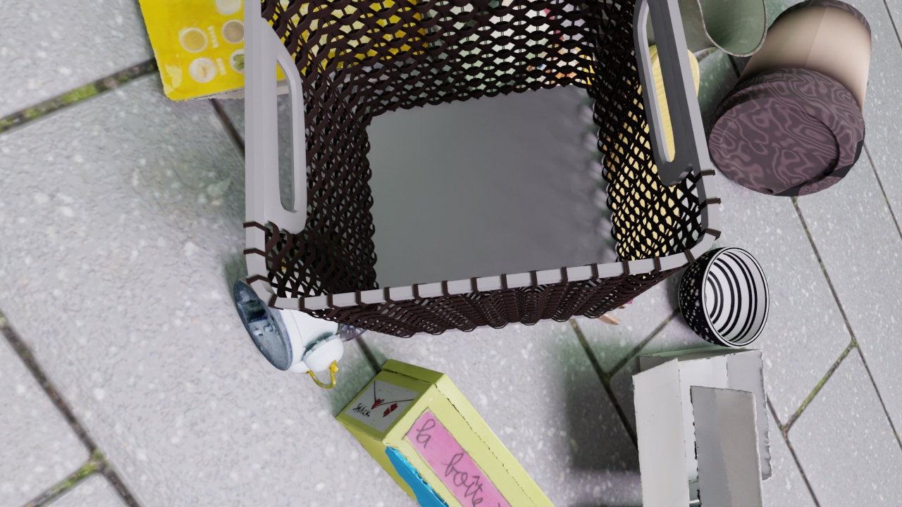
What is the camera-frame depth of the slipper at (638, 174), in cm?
73.4
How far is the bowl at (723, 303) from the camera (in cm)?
79.2
